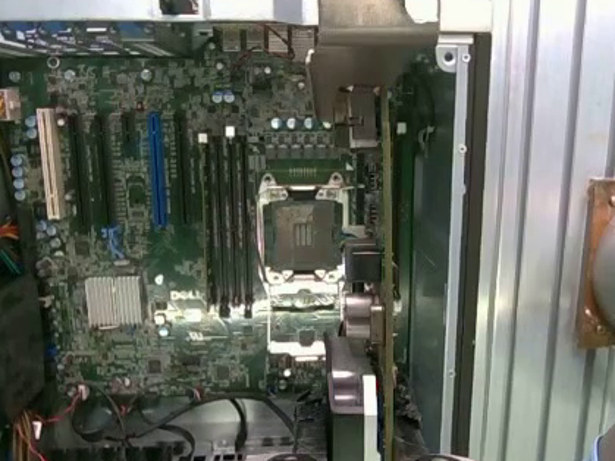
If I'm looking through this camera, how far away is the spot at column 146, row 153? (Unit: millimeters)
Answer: around 469 millimetres
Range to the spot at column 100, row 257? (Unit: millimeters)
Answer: around 483 millimetres
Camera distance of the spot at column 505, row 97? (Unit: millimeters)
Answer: around 490 millimetres
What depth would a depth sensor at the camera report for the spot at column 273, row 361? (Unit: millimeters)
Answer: around 506 millimetres
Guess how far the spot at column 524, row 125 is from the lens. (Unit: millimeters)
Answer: around 496 millimetres
